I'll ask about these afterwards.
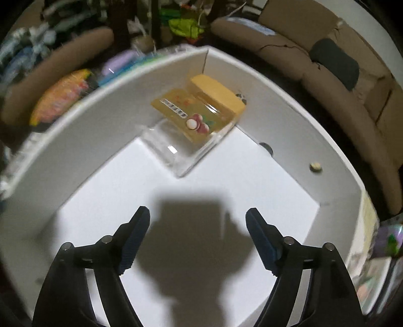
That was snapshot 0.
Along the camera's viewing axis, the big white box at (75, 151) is 13.7 centimetres out.
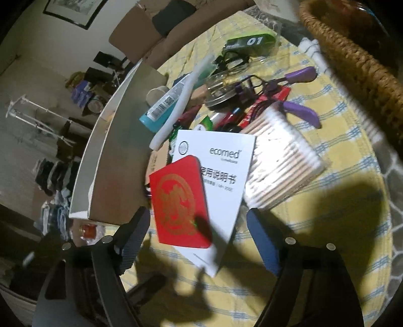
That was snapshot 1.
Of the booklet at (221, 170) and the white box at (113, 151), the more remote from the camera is the white box.
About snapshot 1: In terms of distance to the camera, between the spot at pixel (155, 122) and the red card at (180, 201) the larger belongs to the spot at pixel (155, 122).
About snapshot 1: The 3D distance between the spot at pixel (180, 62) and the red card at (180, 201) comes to 40.6 centimetres.
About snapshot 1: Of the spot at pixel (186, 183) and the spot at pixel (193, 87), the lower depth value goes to the spot at pixel (186, 183).
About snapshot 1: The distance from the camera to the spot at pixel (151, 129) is 24.9 centimetres.
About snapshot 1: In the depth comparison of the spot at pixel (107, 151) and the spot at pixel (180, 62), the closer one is the spot at pixel (107, 151).
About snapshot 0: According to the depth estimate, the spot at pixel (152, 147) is 19.1 centimetres from the camera.
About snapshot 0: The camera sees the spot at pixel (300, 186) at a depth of 20.0 centimetres.
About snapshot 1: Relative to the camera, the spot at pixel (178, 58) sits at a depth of 40.8 centimetres.
